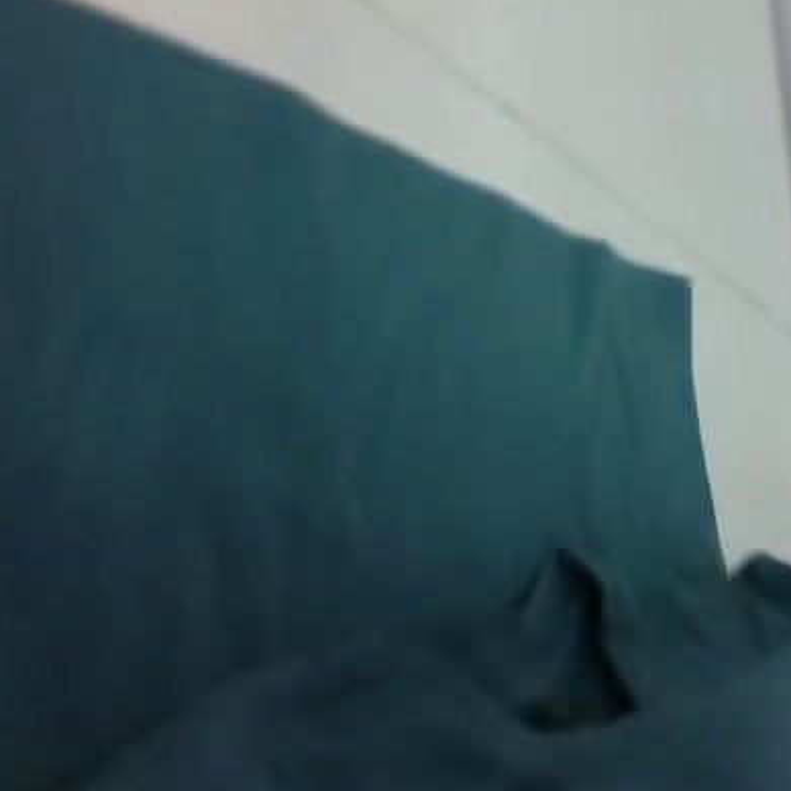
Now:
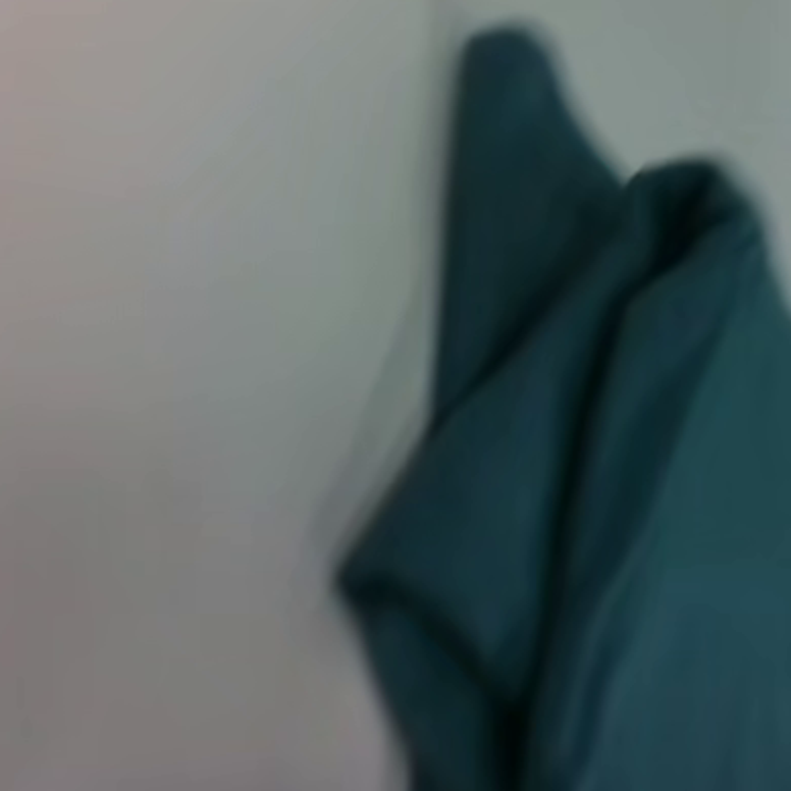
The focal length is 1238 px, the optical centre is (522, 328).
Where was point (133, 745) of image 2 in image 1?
out of view
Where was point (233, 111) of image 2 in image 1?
out of view
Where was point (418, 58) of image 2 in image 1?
out of view
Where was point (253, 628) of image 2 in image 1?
out of view
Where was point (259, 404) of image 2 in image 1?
out of view
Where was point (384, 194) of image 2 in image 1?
out of view
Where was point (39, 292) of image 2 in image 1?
out of view
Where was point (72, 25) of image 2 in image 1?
out of view
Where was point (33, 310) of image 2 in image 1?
out of view
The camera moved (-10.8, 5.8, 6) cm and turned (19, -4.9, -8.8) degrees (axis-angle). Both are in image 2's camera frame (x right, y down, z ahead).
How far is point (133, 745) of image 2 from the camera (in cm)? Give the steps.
Same point in image 1: out of view, so can't triangulate
Depth by eye ≈ 15.2 cm
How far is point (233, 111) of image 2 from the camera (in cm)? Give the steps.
Same point in image 1: out of view, so can't triangulate
Depth by eye ≈ 19.5 cm
